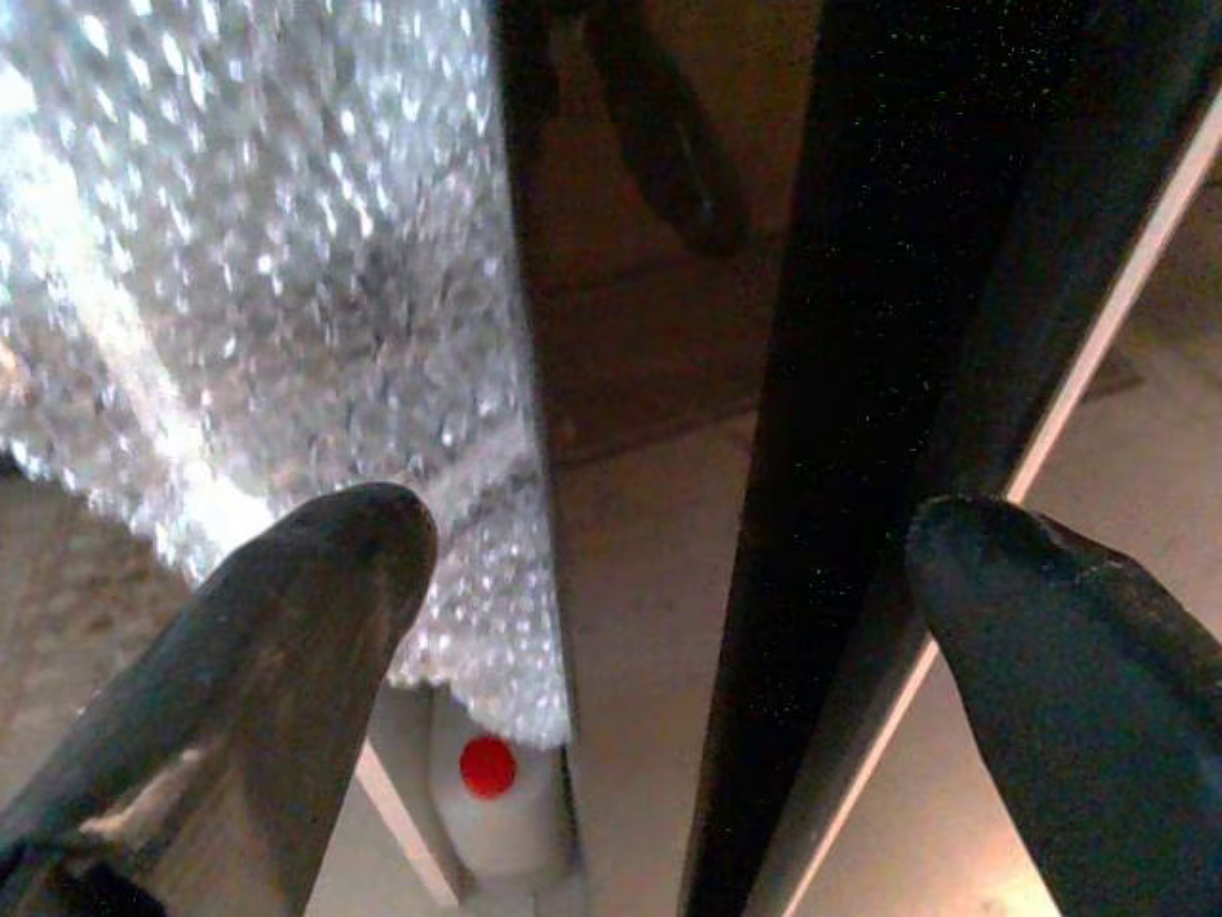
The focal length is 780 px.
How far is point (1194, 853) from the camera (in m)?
0.061
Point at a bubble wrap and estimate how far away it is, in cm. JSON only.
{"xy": [260, 300], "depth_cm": 12.3}
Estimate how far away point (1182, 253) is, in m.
0.083
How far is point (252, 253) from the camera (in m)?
0.118
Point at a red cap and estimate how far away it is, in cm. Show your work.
Position in the image: (489, 768)
Endpoints: (461, 767), (514, 767)
Size in pixels = 514 - 461 = 53 px
Physical size: about 4.0 cm
Depth = focal length * physical size / size in pixels = 780 * 4.0 / 53 = 58.9 cm
